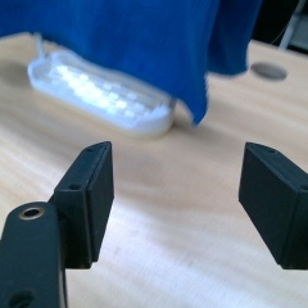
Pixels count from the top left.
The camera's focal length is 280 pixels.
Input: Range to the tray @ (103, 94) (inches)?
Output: Approximately 10.9 inches.
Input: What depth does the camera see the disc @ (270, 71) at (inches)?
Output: Approximately 14.8 inches.
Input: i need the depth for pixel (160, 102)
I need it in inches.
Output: Approximately 10.3 inches.
